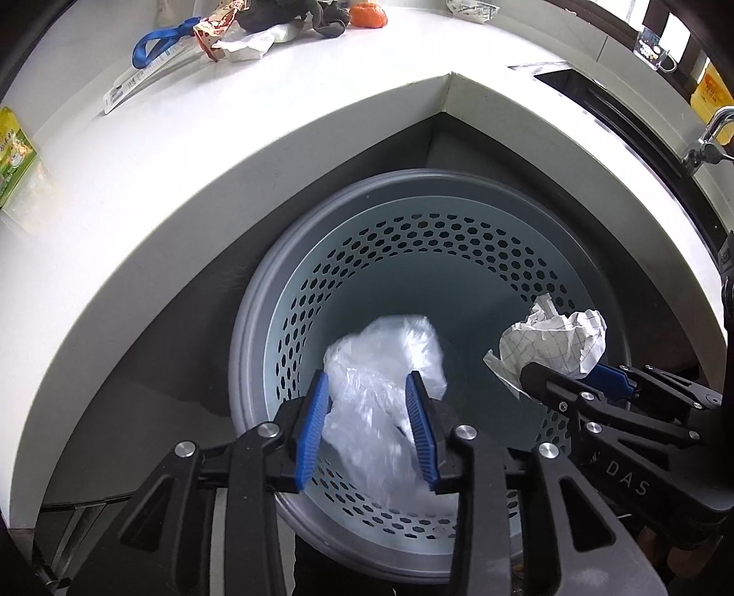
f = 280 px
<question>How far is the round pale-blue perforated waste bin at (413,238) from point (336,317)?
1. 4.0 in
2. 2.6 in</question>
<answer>1</answer>
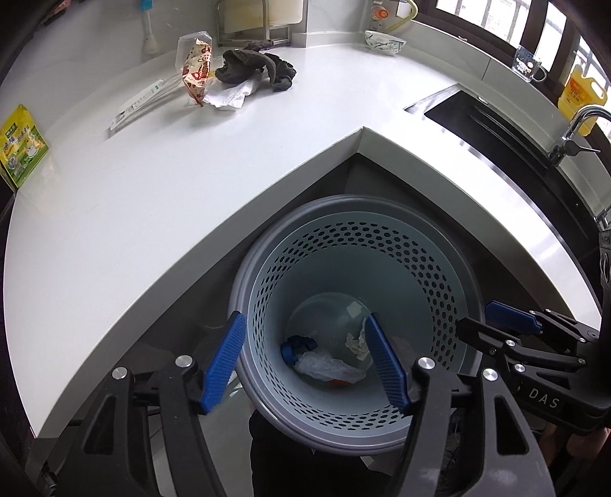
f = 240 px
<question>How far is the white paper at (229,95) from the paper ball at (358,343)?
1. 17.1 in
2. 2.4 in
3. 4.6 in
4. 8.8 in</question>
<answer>1</answer>
